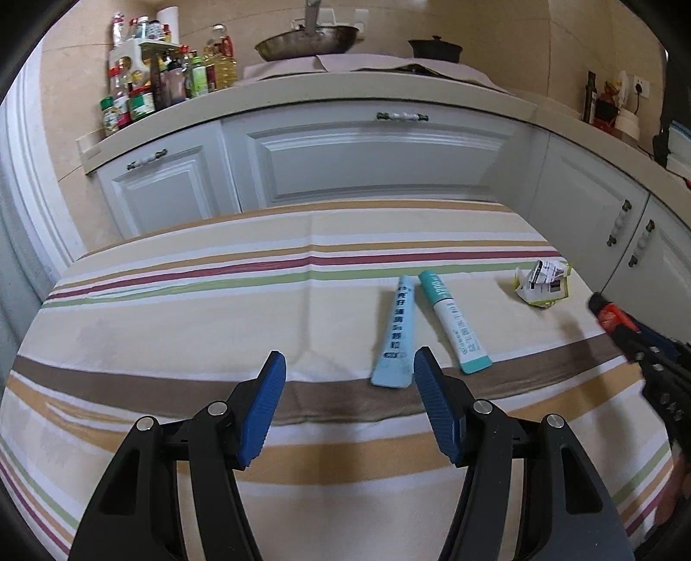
From the viewpoint of this photo, the surface at (300,241) is 26 cm away.
Seen from the camera, the surface at (529,194) lies at a depth of 62 cm.
Looking through the camera, the surface at (306,497) is about 10 cm away.
Measured in 3D, the distance from the surface at (529,194) to the surface at (375,378) is 78 cm.
Measured point to point, the surface at (526,321) and the surface at (306,497) are 20 cm apart.
